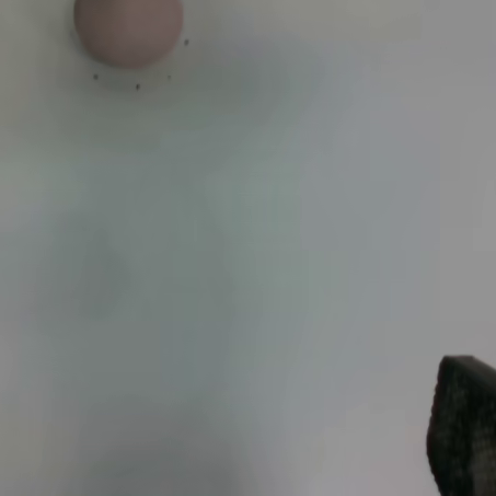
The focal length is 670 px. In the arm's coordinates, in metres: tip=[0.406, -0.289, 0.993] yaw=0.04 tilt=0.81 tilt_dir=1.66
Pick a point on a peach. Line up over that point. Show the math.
Peach: at (128, 18)
Where the gripper would land: (173, 484)
Offset right in the image: about -0.023 m
Offset up in the image: about 0.256 m
Image right, in the arm's axes = (cos(yaw), sin(yaw)) = (cos(0.04), sin(0.04)) = (0.999, 0.040)
Image up, in the arm's axes = (-sin(yaw), cos(yaw)) = (-0.040, 0.999)
Move = offset right * image right + offset up * image up = -0.023 * (0.999, 0.040) + 0.256 * (-0.040, 0.999) = (-0.033, 0.255) m
Goal = tip + move = (0.406, -0.289) + (-0.033, 0.255) = (0.373, -0.034) m
Length of the move = sqrt((-0.033)^2 + 0.255^2) = 0.257 m
Lined up before moving (within 0.02 m)? 0.257 >= 0.02, so no
